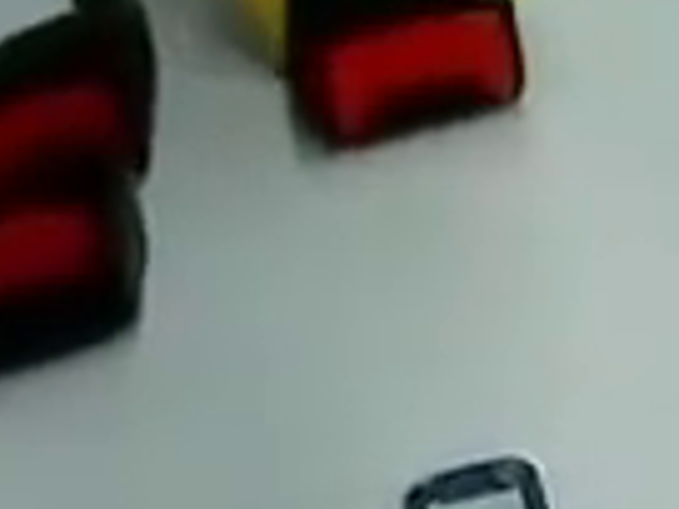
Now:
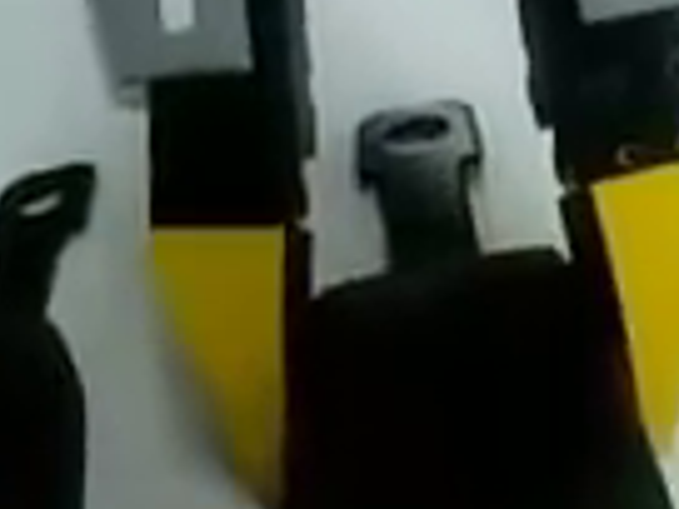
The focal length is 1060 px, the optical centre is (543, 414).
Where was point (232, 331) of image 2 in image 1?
out of view
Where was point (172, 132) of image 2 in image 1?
out of view
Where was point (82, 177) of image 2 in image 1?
out of view
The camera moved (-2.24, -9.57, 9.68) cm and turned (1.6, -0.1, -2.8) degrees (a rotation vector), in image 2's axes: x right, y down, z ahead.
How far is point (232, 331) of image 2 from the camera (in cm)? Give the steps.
Match in image 1: out of view, so can't triangulate
Estimated depth ≈ 15.5 cm
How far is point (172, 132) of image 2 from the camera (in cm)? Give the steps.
Match in image 1: out of view, so can't triangulate
Estimated depth ≈ 14.5 cm
